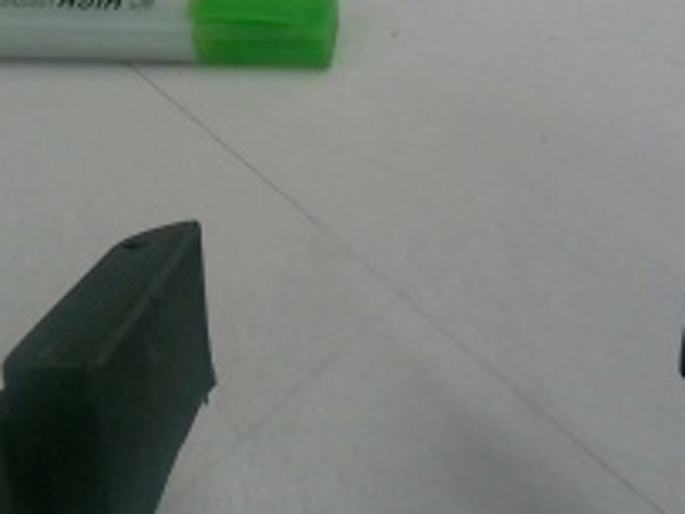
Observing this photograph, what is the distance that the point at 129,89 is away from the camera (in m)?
0.21

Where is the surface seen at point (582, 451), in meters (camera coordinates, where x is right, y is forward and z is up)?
(0.049, 0.149, -0.040)

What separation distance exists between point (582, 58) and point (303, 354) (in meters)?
0.12

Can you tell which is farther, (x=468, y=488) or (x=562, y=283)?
(x=562, y=283)

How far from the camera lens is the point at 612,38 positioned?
0.21m

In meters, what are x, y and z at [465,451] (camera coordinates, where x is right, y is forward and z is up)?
(0.025, 0.151, -0.040)

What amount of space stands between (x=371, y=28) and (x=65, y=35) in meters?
0.09

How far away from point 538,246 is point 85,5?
14.7 centimetres

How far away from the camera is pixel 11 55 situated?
0.22 m

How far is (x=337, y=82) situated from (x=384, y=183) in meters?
0.04

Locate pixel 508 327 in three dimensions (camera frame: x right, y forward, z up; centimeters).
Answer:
(3.8, 16.4, -1.6)

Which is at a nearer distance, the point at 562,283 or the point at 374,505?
the point at 374,505

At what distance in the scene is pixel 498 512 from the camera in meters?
0.14

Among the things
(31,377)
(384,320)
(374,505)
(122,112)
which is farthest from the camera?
(122,112)

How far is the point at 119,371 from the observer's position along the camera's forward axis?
0.240ft

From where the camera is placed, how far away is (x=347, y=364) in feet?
0.53

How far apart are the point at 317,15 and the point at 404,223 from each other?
0.225ft

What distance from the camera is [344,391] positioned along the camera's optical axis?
0.523 ft

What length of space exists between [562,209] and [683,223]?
0.097 feet

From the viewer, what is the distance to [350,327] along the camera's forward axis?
167 millimetres

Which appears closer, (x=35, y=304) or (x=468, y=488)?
(x=468, y=488)

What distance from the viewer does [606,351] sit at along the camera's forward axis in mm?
159

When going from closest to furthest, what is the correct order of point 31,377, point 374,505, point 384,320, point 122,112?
point 31,377 → point 374,505 → point 384,320 → point 122,112
